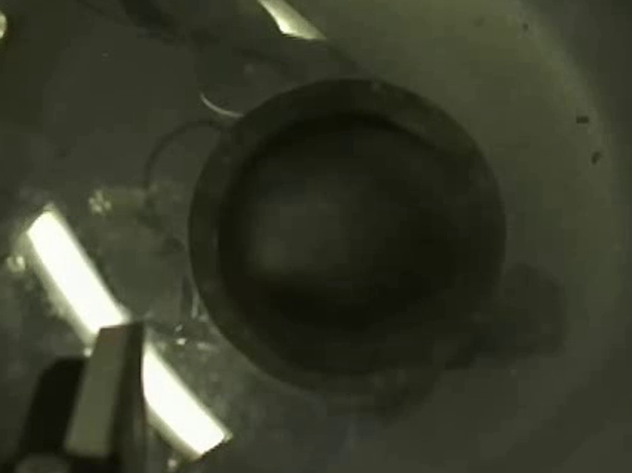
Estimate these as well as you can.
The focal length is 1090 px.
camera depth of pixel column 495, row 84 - 30.5 centimeters
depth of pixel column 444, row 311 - 31.1 centimeters
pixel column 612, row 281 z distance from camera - 30.2 centimeters
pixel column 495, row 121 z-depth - 30.7 centimeters
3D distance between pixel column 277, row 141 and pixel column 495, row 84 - 6.2 centimeters
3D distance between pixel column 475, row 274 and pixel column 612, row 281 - 3.6 centimeters
